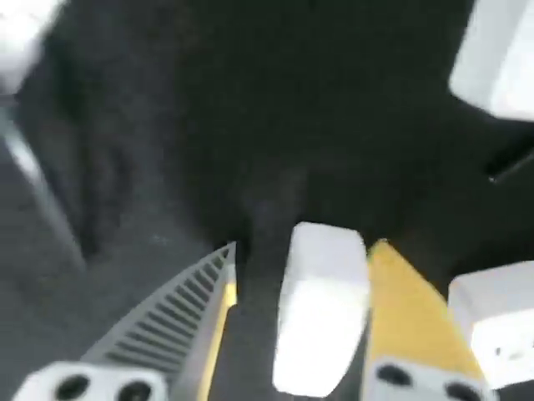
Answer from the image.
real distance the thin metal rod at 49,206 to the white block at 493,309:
5.0 in.
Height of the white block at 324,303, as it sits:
1.1 in.
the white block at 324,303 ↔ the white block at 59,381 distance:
2.4 in.
